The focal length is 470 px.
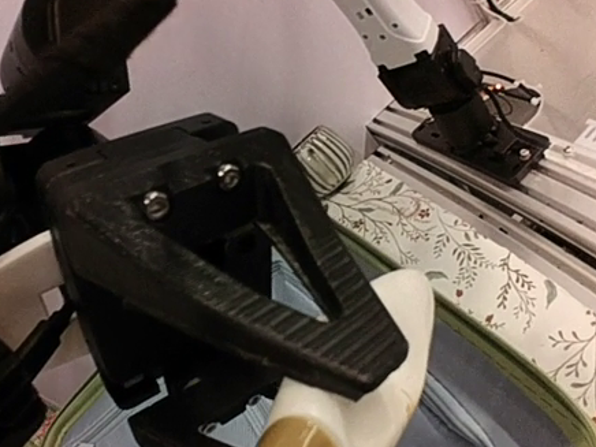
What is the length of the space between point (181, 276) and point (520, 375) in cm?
17.8

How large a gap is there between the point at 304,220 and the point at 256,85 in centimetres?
56.7

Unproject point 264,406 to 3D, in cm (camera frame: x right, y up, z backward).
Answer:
(-2.7, -15.2, -36.7)

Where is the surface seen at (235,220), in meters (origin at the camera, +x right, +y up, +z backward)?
(-0.016, 0.001, -0.121)

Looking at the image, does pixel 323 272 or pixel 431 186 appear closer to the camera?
pixel 323 272

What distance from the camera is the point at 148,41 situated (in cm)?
56.2

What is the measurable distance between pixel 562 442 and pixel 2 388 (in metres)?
0.21

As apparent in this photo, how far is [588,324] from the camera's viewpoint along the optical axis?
29.7cm

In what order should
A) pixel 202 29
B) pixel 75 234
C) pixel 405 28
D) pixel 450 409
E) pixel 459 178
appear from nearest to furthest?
pixel 75 234
pixel 450 409
pixel 405 28
pixel 459 178
pixel 202 29

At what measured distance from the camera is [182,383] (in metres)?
0.15

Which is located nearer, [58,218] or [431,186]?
[58,218]

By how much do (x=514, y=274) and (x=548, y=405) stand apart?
0.681 ft

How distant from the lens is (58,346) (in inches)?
4.98

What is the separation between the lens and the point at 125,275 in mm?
96

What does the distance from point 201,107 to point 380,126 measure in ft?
0.88

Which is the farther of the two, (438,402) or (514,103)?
(514,103)

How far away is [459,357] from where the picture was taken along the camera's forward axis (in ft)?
0.79

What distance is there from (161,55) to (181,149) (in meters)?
0.53

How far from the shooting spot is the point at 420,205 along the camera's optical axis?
1.675ft

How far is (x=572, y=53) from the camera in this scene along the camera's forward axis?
501 mm

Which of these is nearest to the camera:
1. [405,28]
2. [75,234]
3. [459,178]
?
[75,234]

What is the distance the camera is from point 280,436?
7.9 cm

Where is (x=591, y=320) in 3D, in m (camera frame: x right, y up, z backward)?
(0.220, -0.070, -0.297)
